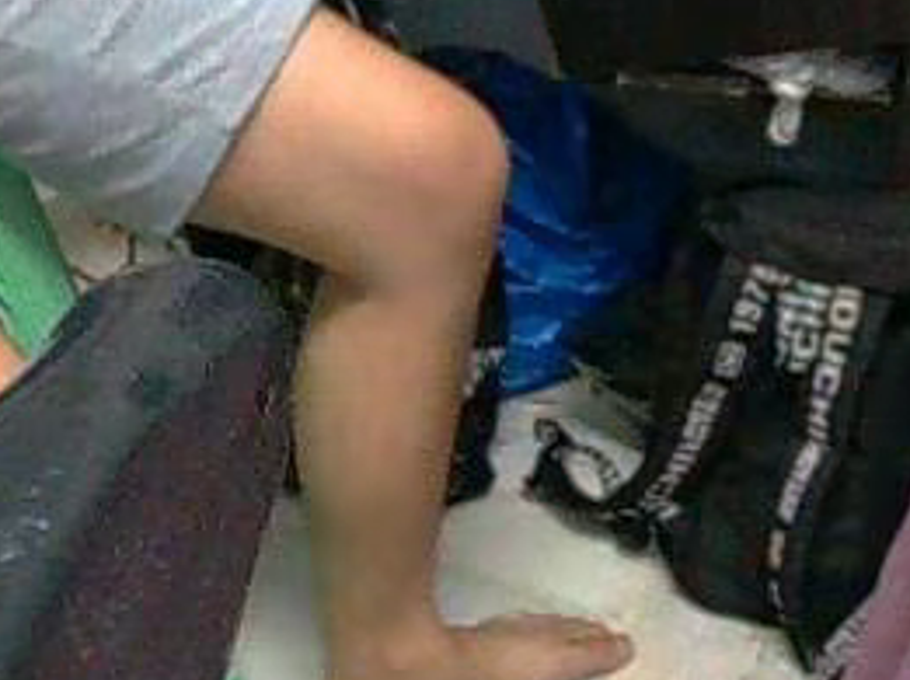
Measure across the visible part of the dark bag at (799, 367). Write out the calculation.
True size ≈ 37.5 cm
Opposite edges: (673, 575), (904, 197)
Size in the image = √((904 - 673)² + (575 - 197)²) = 443 px
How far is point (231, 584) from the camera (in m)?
0.093
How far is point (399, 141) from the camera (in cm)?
84.4
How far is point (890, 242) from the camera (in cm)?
108.6
